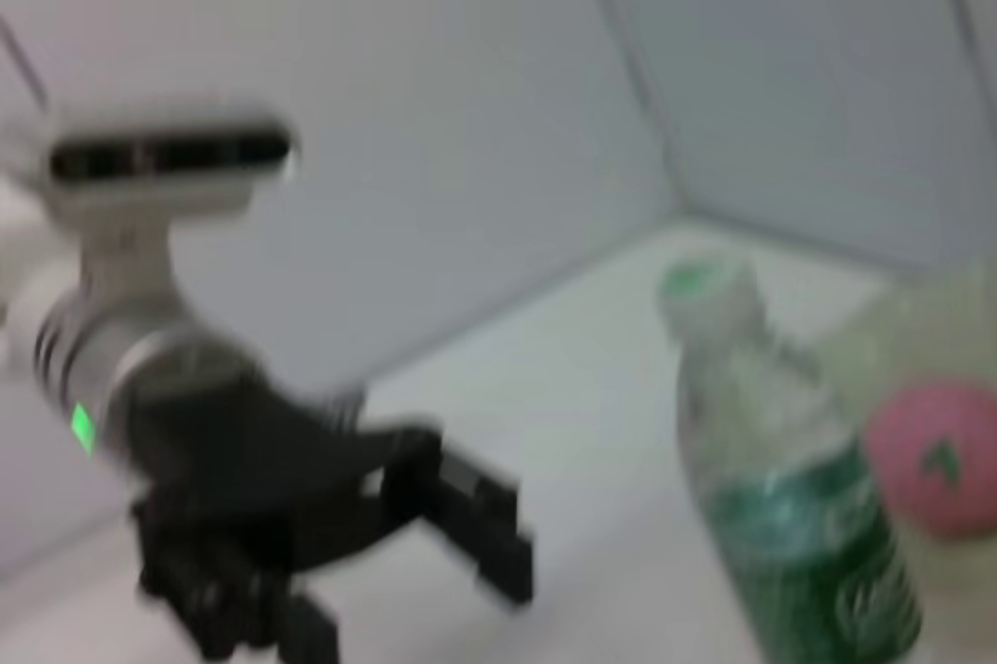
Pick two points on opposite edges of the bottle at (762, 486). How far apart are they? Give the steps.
Physical span ≈ 5.5 cm
Endpoints: (700, 509), (859, 451)
Apparent span = √((859 − 700)² + (509 − 451)²) = 169 px
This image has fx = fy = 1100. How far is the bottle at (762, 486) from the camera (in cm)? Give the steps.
Distance from the camera = focal length × physical span / apparent span = 1100 × 5.5 / 169 = 35.8 cm
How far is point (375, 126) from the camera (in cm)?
82.5
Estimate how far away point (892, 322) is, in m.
0.539
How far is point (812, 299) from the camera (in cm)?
71.3
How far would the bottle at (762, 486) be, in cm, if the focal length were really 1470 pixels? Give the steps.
Distance from the camera = focal length × physical span / apparent span = 1470 × 5.5 / 169 = 47.8 cm
